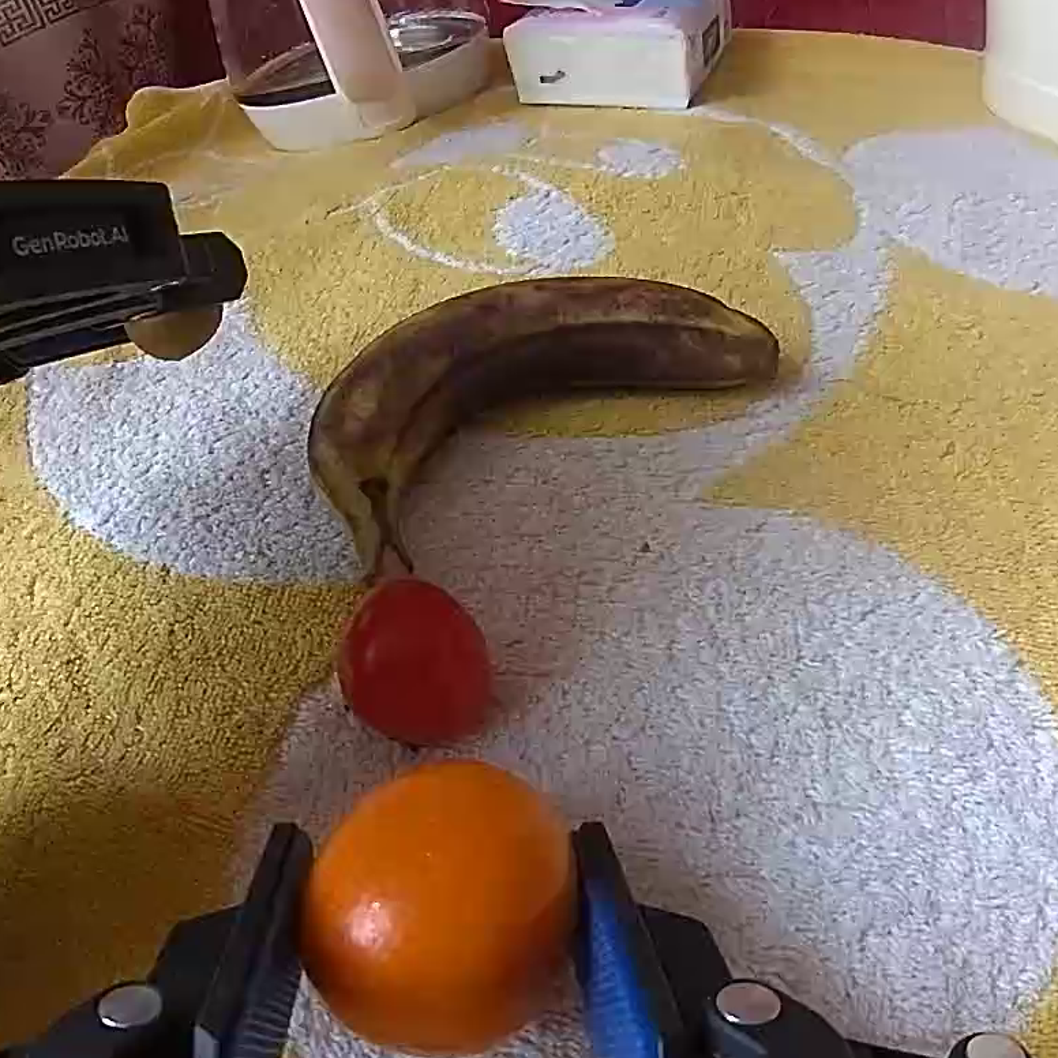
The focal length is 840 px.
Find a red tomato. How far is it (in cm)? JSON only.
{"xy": [419, 657], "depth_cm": 14.2}
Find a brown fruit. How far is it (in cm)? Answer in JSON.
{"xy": [175, 337], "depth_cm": 19.6}
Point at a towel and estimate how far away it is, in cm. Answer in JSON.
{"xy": [1053, 588], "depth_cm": 13.9}
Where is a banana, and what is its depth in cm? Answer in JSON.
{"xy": [524, 344], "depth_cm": 19.5}
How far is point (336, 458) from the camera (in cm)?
18.9
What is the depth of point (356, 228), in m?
0.299
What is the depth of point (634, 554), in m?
0.172
